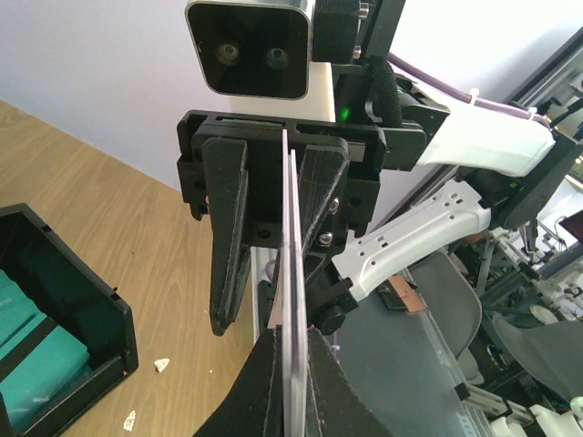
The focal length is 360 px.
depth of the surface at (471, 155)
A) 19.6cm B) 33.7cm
B) 33.7cm
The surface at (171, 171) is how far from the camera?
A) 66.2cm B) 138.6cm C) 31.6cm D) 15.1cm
A) 66.2cm
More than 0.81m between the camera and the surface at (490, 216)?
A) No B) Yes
A) No
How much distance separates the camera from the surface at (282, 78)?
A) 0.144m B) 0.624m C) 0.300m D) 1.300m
A) 0.144m
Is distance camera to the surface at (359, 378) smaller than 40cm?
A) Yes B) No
B) No
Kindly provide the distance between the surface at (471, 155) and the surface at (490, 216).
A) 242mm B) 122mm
B) 122mm
